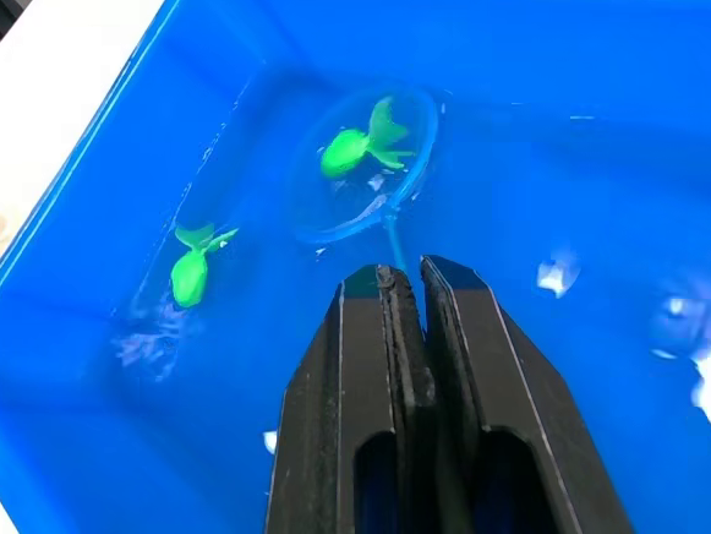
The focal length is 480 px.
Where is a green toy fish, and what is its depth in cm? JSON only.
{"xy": [191, 270], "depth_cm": 20.3}
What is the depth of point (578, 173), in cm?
14.8
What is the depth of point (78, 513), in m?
0.126
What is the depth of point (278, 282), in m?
0.186
